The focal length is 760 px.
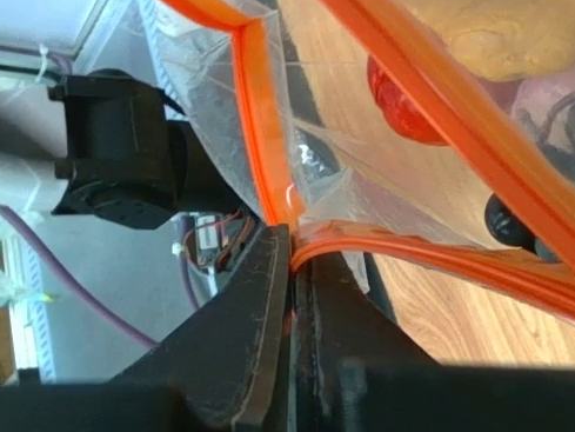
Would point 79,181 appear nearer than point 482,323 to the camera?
No

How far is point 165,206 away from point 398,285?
15.2cm

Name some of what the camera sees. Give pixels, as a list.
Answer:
- red-orange zipper [432,71]

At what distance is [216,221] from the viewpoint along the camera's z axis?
0.574 metres

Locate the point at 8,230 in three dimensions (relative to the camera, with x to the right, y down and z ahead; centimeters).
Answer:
(-32.5, 1.5, 88.8)

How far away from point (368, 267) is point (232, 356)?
1.225ft

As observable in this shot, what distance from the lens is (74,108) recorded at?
0.448 meters

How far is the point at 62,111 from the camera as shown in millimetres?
442

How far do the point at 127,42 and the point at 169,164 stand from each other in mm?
307

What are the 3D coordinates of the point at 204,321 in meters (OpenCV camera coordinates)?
(-0.011, 0.013, 0.098)

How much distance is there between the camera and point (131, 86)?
464 millimetres

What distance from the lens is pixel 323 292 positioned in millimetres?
107

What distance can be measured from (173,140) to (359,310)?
407mm

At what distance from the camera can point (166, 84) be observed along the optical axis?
26.09 inches

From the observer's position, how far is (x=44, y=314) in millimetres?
885

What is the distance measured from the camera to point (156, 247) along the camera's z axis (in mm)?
660

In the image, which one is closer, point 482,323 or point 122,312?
point 482,323
